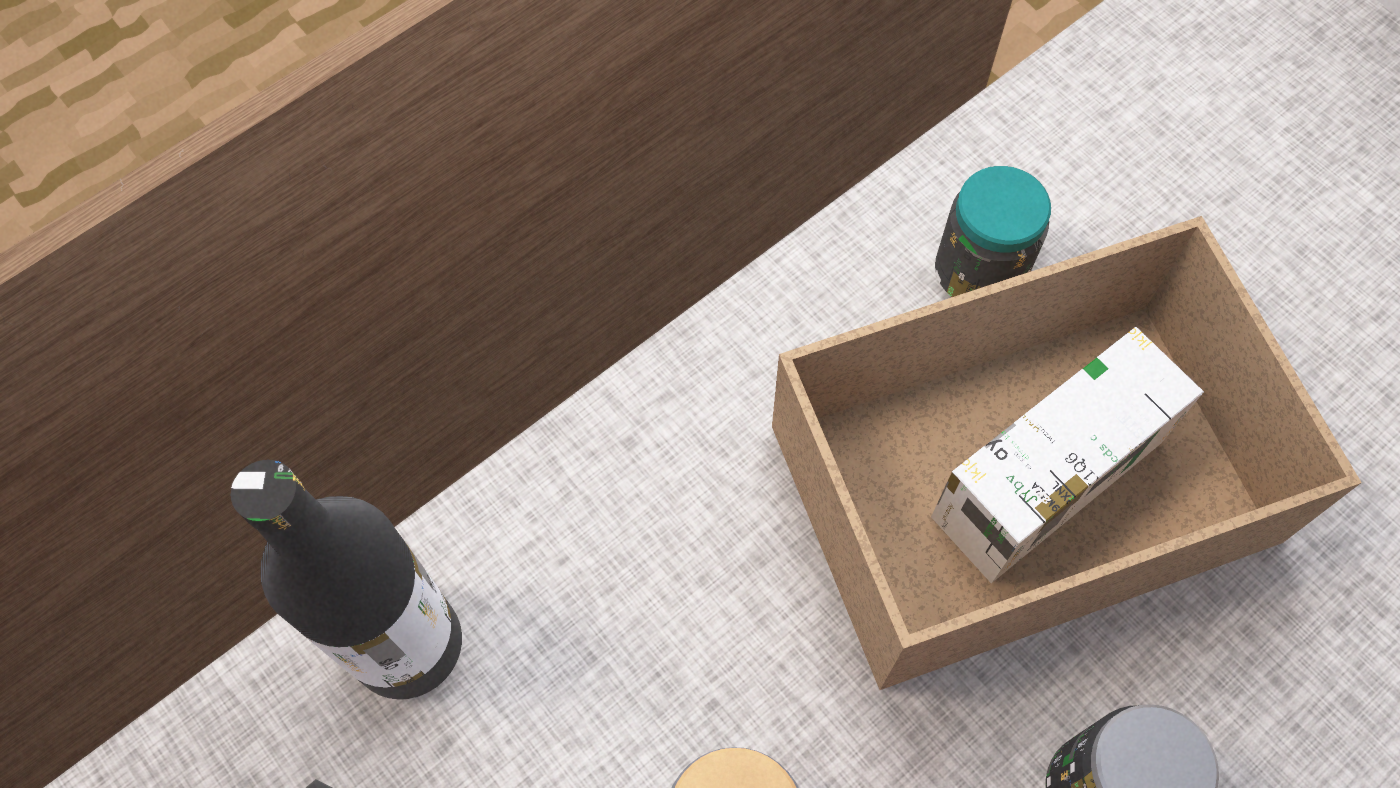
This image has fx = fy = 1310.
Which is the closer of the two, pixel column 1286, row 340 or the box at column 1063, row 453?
box at column 1063, row 453
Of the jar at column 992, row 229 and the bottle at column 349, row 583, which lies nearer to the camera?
bottle
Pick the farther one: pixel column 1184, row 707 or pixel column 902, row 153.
pixel column 902, row 153
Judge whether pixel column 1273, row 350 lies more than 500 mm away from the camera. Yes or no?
Yes
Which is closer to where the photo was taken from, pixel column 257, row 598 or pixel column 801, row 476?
pixel column 801, row 476
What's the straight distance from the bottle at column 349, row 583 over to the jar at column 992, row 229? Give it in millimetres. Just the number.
486
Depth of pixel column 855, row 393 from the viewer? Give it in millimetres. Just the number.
918
